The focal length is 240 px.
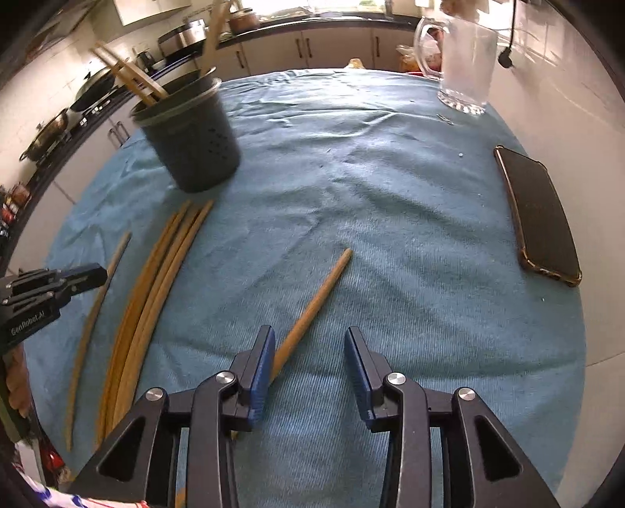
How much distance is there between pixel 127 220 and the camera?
0.208 meters

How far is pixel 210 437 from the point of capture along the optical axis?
0.164ft

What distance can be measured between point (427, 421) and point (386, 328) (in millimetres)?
72

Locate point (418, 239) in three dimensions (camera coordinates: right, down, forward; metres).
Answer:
(0.074, -0.021, 0.149)

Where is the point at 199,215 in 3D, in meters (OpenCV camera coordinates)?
(-0.091, -0.046, 0.184)

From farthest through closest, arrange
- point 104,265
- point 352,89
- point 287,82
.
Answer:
1. point 287,82
2. point 352,89
3. point 104,265

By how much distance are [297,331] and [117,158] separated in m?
0.471

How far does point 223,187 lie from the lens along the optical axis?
0.658 feet

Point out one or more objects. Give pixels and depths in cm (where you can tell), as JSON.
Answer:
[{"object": "single chopstick", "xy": [316, 301], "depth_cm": 13.6}, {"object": "glass mug", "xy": [467, 67]}, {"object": "black phone", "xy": [539, 215]}]

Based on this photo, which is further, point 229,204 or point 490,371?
point 229,204

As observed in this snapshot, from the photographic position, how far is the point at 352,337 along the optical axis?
0.353 ft

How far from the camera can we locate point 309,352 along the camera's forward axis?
0.414ft

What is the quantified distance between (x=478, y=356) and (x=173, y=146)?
26.2cm

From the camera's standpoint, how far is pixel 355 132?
0.214 meters

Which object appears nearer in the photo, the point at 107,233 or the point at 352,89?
the point at 107,233

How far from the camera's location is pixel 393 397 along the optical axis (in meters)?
0.072

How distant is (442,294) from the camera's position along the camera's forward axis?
12.9 centimetres

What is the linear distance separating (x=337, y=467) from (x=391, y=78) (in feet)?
1.634
